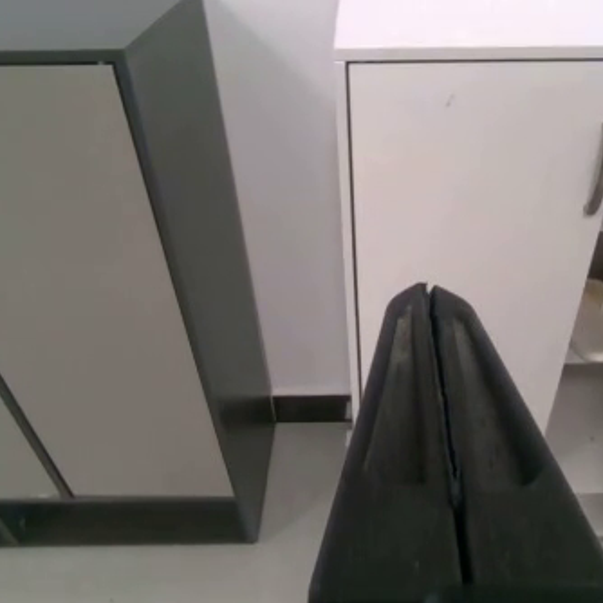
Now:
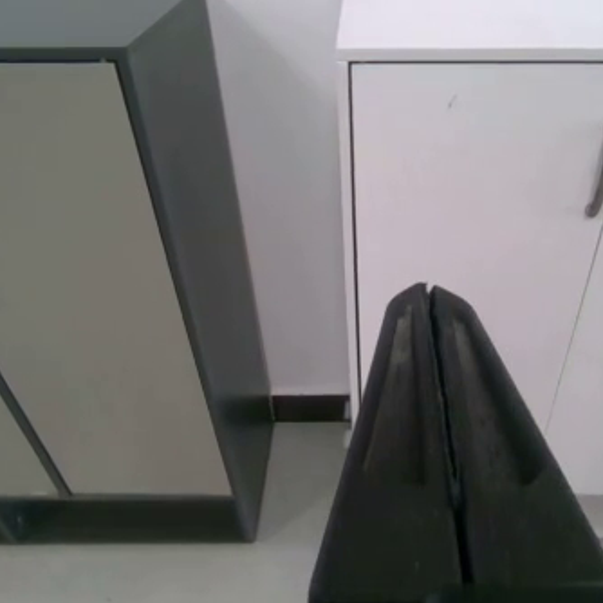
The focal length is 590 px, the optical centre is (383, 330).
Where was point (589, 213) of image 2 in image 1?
[588, 212]
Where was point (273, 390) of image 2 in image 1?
[274, 391]
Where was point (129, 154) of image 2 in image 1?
[127, 156]
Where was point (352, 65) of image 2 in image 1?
[350, 65]
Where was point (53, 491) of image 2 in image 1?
[55, 494]
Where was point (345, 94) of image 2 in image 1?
[343, 94]
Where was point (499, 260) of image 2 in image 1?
[497, 260]
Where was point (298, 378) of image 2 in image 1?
[299, 378]
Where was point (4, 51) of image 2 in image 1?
[1, 55]
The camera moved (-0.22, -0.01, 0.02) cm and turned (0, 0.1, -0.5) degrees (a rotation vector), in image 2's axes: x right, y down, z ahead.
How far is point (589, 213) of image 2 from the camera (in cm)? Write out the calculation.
Match in image 1: (588, 212)
Lens distortion: small
With the camera's turn undone = (588, 212) rotated by (0, -0.1, 0.5) degrees = (588, 214)
Disparity in x = 588 - 589 = -1 px, too small to triangulate
Estimated depth: about 56.5 cm
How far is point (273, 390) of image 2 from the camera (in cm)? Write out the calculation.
Match in image 1: (274, 391)
Lens distortion: small
With the camera's turn undone = (274, 391) rotated by (0, -0.1, 0.5) degrees = (272, 390)
Disparity in x = 272 - 273 = -1 px, too small to triangulate
Estimated depth: about 111.9 cm
